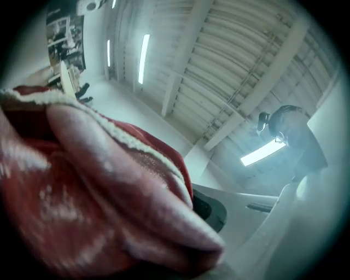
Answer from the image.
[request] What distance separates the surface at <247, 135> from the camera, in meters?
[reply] ~1.40 m
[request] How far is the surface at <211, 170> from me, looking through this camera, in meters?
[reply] ~2.12 m
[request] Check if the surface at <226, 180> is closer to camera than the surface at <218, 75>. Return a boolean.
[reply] false
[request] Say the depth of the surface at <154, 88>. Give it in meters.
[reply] ~2.53 m
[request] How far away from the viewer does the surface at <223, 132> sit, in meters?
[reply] ~1.46 m
